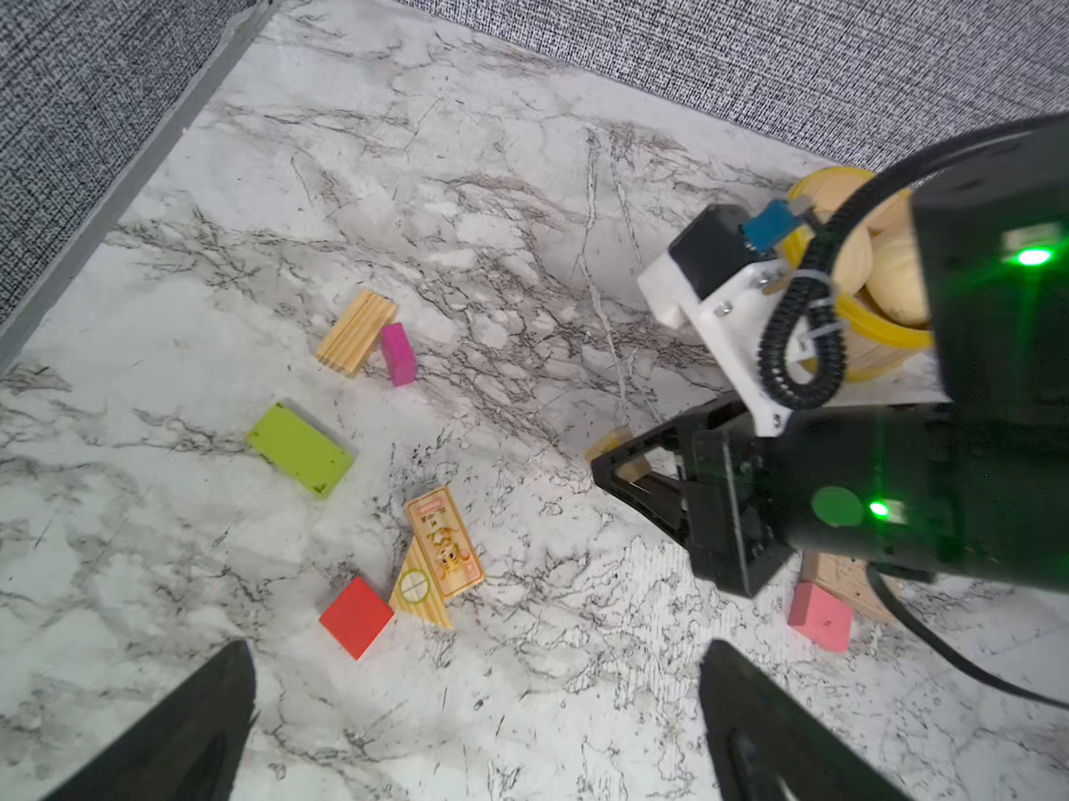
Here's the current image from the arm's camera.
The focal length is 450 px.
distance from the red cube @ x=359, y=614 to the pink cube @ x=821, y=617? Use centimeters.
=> About 29.7 centimeters apart.
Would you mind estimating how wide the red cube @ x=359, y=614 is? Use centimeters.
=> Somewhere near 3.0 centimeters.
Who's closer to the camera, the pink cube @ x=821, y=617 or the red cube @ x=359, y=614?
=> It looks like the red cube is nearer.
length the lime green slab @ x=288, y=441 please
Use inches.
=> Around 2.4 inches, longest side.
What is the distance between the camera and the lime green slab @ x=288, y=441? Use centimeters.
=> Around 28.3 centimeters.
